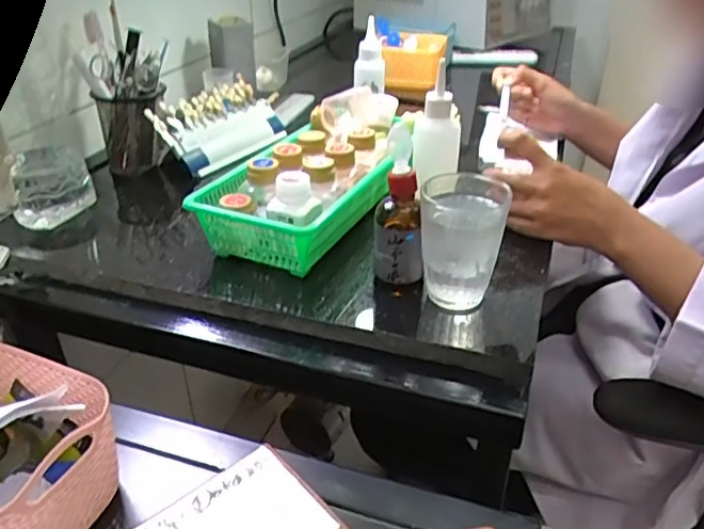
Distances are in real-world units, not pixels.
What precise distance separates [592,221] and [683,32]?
7.68 inches

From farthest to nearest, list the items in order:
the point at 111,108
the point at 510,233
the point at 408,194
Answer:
the point at 111,108, the point at 510,233, the point at 408,194

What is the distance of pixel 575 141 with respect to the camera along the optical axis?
80.4 centimetres

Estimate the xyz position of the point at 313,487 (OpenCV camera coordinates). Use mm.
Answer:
(-27, 154, 412)

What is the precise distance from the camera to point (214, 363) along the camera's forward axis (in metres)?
0.482

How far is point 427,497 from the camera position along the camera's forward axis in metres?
0.403

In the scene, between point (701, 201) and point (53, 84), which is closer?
point (701, 201)

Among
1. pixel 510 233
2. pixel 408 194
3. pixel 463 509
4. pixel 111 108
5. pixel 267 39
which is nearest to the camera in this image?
pixel 463 509

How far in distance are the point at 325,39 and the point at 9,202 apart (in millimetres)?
1048

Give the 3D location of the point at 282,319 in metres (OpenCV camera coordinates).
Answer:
(-0.056, 0.044, 0.483)

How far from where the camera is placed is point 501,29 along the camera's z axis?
51.09 inches

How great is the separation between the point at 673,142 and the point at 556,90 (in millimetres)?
152

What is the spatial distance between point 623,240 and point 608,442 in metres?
0.266

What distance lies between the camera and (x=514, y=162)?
0.606 meters

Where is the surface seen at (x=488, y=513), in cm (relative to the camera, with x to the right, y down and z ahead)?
(9.0, 16.5, 39.6)

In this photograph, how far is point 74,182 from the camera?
62.2 cm

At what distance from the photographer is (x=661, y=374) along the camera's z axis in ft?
1.822

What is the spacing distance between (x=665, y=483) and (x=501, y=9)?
0.907 meters

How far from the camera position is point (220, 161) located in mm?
707

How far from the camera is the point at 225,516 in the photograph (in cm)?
38.5

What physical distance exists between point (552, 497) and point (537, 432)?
0.287 feet

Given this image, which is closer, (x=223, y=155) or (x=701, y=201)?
(x=701, y=201)

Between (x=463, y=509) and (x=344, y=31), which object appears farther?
(x=344, y=31)
